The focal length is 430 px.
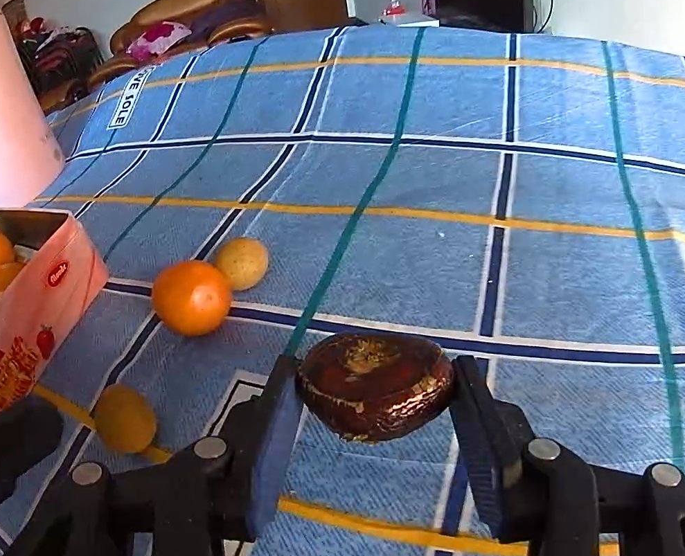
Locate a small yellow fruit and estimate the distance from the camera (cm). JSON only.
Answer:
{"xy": [244, 262], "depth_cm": 19.8}

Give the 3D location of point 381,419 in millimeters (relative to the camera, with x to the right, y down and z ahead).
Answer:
(9, 34, 99)

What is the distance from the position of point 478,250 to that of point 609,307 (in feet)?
0.228

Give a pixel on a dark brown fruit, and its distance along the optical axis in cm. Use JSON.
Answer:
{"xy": [375, 386], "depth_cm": 10.4}

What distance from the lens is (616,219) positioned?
0.196 meters

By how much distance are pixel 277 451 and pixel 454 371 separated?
0.166ft

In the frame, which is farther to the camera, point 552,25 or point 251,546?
point 552,25

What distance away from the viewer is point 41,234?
9.67 inches

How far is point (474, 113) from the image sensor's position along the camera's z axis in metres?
0.274

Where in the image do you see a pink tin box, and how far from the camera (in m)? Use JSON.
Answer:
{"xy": [21, 326], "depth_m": 0.175}

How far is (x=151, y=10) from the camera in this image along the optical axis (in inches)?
115.48

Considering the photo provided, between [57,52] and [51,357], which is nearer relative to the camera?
[51,357]

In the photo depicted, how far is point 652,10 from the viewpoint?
78.5 centimetres

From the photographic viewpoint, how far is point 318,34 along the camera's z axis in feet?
1.118

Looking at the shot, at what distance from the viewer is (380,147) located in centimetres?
28.1

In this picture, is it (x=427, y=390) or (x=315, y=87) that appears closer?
(x=427, y=390)

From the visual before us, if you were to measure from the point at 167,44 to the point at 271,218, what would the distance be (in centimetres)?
340.5

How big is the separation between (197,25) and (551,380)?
145.40 inches

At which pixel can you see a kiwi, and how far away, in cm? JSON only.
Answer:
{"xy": [125, 418], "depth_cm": 14.0}

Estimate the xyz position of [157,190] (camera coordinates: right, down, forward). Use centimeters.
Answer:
(-14.3, -6.5, 30.0)

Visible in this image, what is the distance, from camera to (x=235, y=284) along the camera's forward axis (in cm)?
19.8
